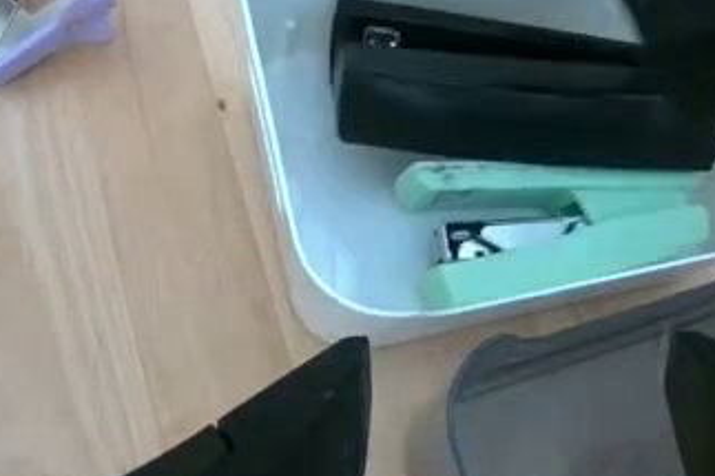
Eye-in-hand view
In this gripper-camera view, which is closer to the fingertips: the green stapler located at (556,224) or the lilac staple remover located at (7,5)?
green stapler
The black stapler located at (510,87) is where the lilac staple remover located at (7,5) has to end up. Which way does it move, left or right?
right
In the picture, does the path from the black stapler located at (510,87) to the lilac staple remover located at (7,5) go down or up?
up
